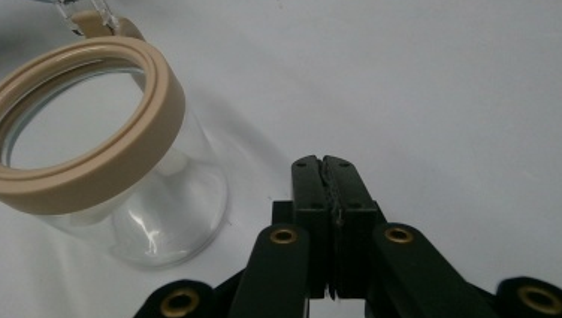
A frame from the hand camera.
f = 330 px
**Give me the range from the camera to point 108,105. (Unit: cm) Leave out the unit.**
25.7

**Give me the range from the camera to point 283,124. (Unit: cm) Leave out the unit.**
22.3

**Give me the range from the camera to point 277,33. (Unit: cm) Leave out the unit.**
28.0

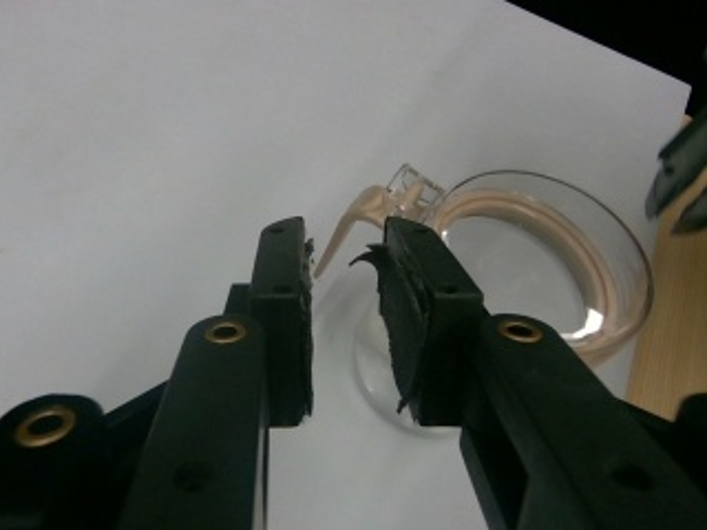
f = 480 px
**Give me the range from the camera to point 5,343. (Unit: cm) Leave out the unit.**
20.3

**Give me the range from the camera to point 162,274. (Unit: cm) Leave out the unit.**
24.0

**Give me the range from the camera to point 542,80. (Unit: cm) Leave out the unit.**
41.9

